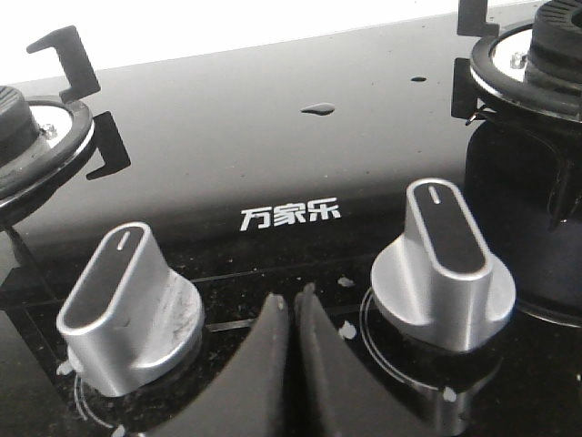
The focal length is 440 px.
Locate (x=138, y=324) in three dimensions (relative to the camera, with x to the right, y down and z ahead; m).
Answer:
(-0.045, 0.037, 0.133)

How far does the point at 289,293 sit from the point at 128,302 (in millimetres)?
63

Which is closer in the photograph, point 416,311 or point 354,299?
point 416,311

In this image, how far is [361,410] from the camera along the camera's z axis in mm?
60

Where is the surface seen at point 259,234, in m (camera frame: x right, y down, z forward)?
(-0.015, 0.016, 0.202)

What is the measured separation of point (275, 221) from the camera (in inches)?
8.21

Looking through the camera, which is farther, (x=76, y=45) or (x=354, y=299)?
(x=76, y=45)

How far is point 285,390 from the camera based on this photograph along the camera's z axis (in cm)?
7.9

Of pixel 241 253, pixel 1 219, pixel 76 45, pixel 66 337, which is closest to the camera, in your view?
pixel 66 337

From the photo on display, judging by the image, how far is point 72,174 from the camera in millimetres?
273

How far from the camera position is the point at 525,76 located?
0.26 meters

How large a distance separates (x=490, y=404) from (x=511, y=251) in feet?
0.22

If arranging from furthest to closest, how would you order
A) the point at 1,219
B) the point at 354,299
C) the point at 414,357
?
1. the point at 1,219
2. the point at 354,299
3. the point at 414,357

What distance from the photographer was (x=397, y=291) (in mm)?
142

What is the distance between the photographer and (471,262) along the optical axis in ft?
0.40

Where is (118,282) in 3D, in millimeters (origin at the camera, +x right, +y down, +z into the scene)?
(-50, 24, 129)

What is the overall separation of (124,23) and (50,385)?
1.445 feet

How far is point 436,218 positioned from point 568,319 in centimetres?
5.9

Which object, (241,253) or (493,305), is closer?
(493,305)

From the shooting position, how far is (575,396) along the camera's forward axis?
0.13 m

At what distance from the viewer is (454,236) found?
0.13 m

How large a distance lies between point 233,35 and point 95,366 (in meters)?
0.45

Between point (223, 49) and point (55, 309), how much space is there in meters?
0.40
